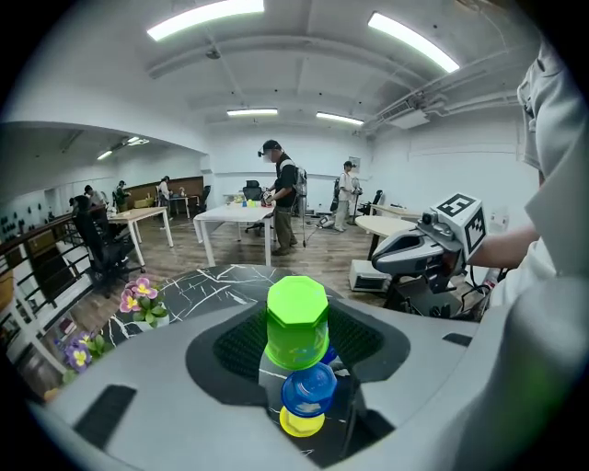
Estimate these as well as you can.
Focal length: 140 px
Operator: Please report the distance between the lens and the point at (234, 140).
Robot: Maybe 3.57 m.
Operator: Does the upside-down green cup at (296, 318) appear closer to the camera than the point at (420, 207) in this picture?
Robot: yes
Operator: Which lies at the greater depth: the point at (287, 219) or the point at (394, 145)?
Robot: The more distant is the point at (394, 145).
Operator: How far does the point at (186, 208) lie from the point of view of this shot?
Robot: 3.78 m or so.
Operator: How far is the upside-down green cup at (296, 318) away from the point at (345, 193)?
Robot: Somewhere around 3.35 m.
